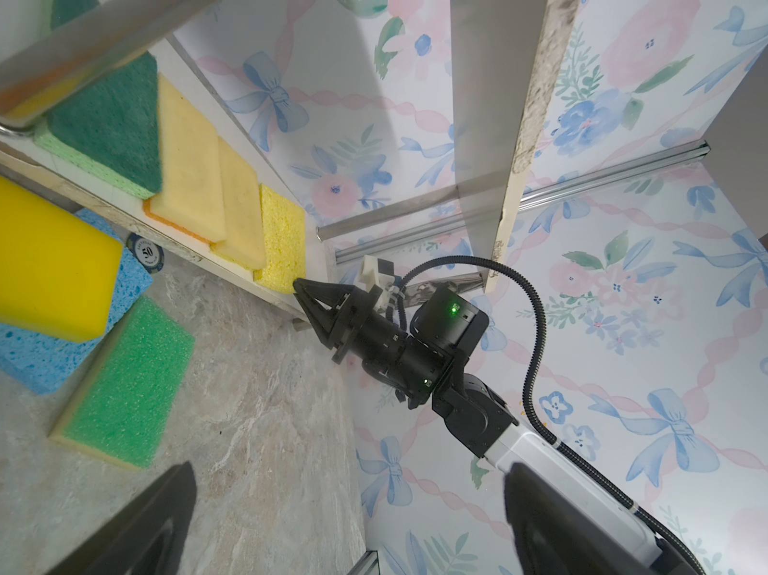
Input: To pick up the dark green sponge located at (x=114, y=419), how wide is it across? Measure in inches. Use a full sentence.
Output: In reality, the dark green sponge located at (x=114, y=419) is 3 in wide.
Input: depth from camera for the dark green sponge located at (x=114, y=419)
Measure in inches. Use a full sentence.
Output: Relative to the camera, the dark green sponge located at (x=114, y=419) sits at a depth of 9 in.
